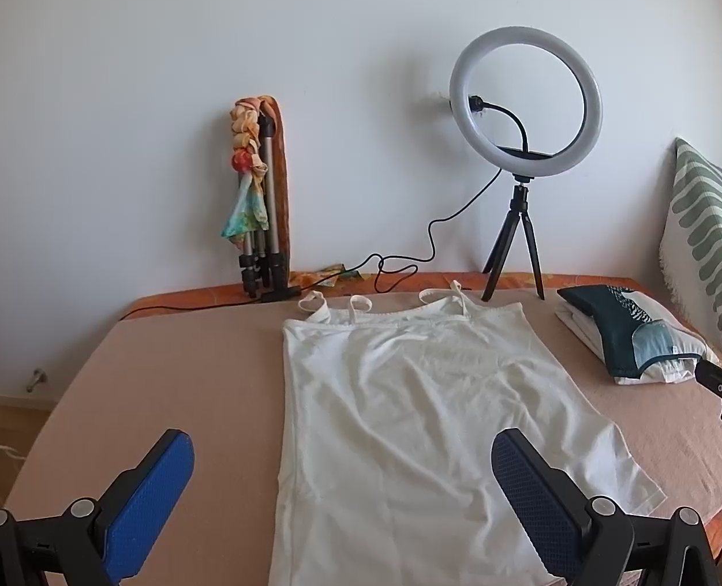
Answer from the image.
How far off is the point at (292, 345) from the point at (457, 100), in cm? 44
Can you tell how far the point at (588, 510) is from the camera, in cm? 6
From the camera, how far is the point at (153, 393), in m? 0.38
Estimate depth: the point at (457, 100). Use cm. 48
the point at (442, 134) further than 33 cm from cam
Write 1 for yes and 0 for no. 1
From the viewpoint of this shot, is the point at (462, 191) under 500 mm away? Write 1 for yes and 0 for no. 0
